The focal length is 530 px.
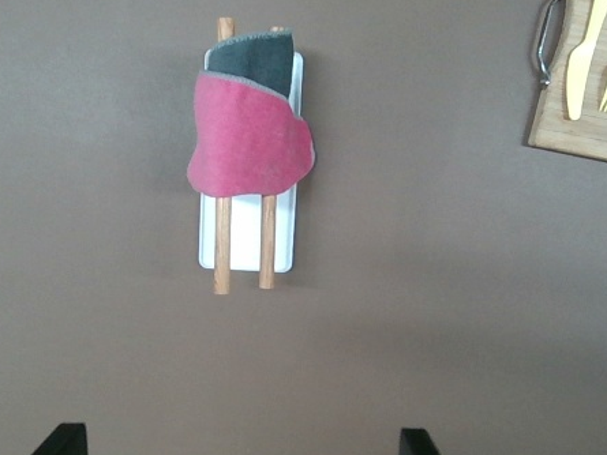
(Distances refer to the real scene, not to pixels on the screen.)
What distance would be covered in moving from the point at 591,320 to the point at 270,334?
1.231 feet

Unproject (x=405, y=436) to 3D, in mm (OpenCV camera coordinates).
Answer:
(30, 61, 152)

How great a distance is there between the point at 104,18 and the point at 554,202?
1.761 ft

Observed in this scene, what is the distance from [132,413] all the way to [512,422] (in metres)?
0.458

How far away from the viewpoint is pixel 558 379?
63.1 cm

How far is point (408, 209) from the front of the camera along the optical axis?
23.82 inches

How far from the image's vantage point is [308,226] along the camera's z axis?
60.3 cm

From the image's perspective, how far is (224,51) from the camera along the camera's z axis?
0.454 metres

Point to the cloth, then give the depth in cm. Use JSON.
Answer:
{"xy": [247, 136], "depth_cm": 46.0}

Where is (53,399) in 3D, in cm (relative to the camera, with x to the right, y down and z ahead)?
(-30.1, 20.8, 61.0)

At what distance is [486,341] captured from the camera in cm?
62.3

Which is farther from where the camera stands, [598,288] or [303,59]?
[598,288]

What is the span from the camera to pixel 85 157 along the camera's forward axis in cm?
58.5

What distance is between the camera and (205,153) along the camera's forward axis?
463mm

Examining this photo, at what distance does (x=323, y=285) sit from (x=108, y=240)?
252mm

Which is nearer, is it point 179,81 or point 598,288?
point 179,81

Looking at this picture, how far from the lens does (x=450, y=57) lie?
0.590 m
